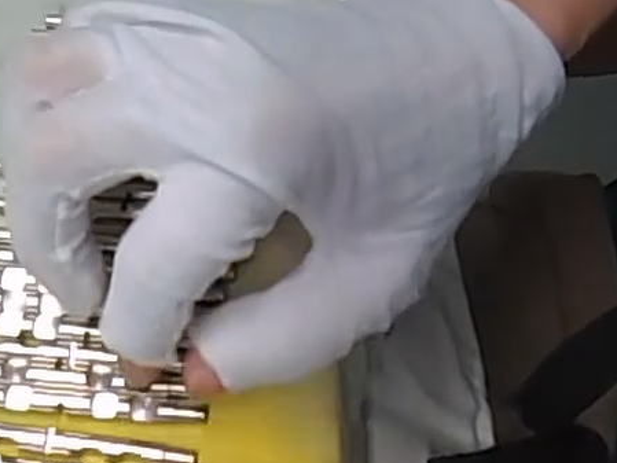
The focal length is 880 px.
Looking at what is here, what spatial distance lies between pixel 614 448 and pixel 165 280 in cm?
25.3

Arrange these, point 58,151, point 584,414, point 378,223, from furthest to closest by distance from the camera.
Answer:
point 584,414 → point 378,223 → point 58,151

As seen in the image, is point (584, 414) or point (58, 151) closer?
point (58, 151)

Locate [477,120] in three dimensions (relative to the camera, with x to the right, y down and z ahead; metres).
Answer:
(0.037, -0.025, 0.202)

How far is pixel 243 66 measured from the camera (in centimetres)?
17.6

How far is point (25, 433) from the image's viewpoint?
20.7cm

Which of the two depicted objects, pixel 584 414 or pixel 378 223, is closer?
pixel 378 223

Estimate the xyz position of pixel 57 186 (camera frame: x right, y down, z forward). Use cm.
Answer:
(-5.1, -0.9, 17.4)

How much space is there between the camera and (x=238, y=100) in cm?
17.2

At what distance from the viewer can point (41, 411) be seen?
0.210m

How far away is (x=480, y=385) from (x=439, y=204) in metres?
0.149

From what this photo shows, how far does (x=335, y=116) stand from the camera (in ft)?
0.587

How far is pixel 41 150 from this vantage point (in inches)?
6.76

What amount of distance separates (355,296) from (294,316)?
0.045 ft

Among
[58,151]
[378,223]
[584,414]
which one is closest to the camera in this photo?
[58,151]

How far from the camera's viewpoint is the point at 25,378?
21.2 cm

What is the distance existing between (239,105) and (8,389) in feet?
0.310

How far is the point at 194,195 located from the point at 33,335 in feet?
0.238

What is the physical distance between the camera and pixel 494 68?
0.208m

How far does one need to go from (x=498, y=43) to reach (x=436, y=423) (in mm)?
147

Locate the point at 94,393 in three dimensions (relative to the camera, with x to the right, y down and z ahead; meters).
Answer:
(-0.052, 0.039, 0.213)

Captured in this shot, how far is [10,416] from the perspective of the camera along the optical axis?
208 millimetres
